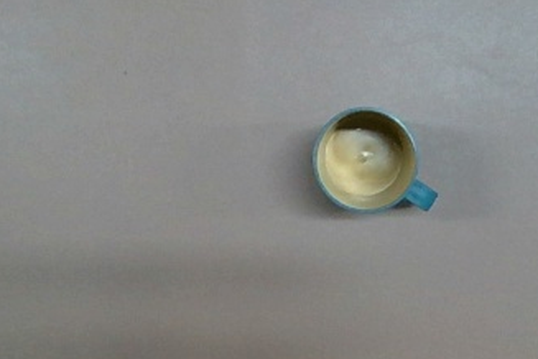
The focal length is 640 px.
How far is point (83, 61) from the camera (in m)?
0.587
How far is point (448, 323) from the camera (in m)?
0.621
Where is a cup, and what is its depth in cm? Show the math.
Pixel: (364, 157)
Edges: (375, 109), (375, 211)
Apparent size = 211 - 109 = 102 px
Actual size ~ 9.0 cm
Distance from the camera = focal length * actual size / apparent size = 640 * 9.0 / 102 = 56.5 cm
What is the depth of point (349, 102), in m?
0.585
